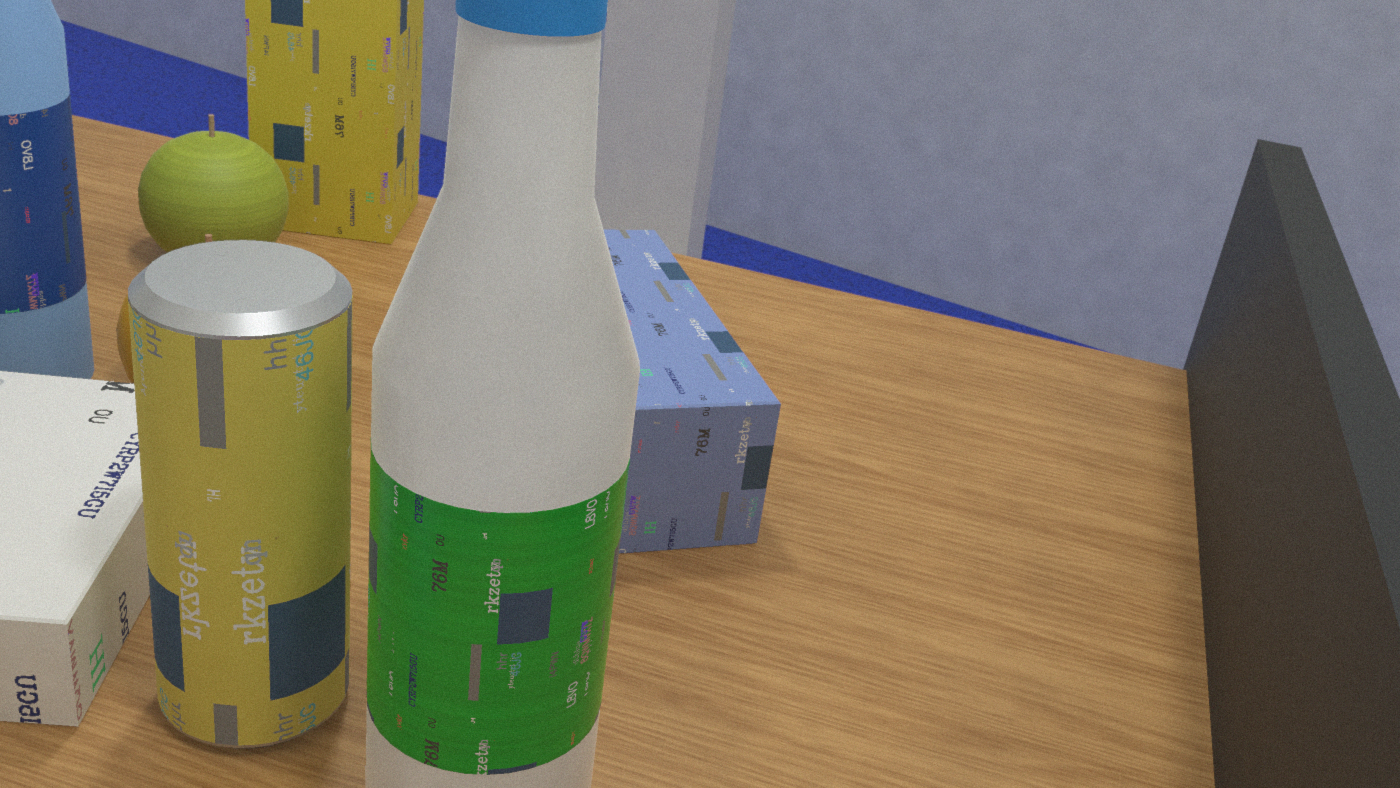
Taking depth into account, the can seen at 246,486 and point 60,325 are 23 centimetres apart.
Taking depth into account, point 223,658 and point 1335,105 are 272 centimetres apart.
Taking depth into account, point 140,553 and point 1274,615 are 34 centimetres apart.
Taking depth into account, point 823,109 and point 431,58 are 115 centimetres apart.
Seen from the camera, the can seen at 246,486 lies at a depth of 34 centimetres.
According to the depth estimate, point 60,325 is 52 centimetres from the camera.
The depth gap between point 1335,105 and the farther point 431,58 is 103 centimetres.
